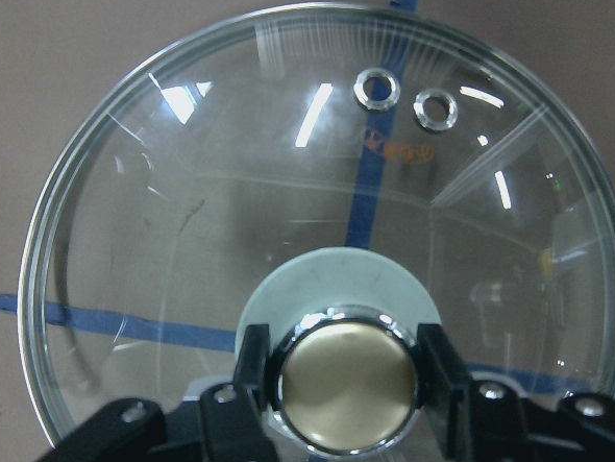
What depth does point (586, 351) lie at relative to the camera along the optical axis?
21.6 centimetres

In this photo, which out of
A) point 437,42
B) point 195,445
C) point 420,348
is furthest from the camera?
point 437,42

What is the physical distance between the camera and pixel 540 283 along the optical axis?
209 mm

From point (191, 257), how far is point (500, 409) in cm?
13.9

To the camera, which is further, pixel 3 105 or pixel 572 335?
pixel 572 335

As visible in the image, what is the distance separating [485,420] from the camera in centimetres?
9.8

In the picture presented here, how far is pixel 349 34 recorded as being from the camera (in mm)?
187

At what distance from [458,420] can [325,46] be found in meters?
0.140

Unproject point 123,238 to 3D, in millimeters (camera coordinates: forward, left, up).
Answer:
(203, 77, -3)

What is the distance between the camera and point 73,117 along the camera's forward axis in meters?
0.193

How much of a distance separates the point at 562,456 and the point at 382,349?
4.9 cm

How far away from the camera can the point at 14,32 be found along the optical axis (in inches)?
7.33

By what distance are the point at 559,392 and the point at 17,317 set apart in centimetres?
24.3

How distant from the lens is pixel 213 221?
7.95 inches

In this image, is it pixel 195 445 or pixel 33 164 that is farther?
pixel 33 164

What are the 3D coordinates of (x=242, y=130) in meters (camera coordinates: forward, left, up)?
(0.194, 0.026, 0.040)

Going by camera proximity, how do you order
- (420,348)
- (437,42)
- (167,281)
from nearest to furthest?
(420,348)
(437,42)
(167,281)

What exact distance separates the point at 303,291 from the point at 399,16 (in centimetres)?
11.1

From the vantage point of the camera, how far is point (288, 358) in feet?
0.439

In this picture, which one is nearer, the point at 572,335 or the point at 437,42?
the point at 437,42

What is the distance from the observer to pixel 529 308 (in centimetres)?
21.1

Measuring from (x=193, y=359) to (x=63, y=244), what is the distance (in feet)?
0.241

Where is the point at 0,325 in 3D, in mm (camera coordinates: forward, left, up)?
(212, 134, -41)
